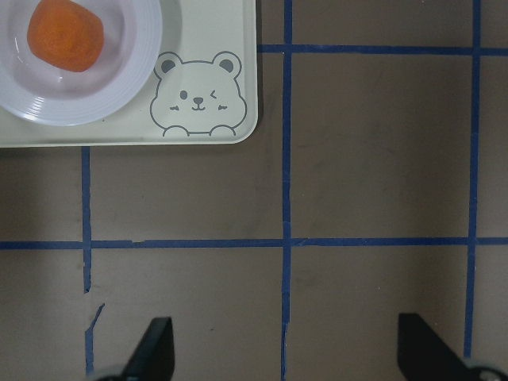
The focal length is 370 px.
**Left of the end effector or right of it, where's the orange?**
Left.

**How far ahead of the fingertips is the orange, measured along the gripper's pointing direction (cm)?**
25.6cm.

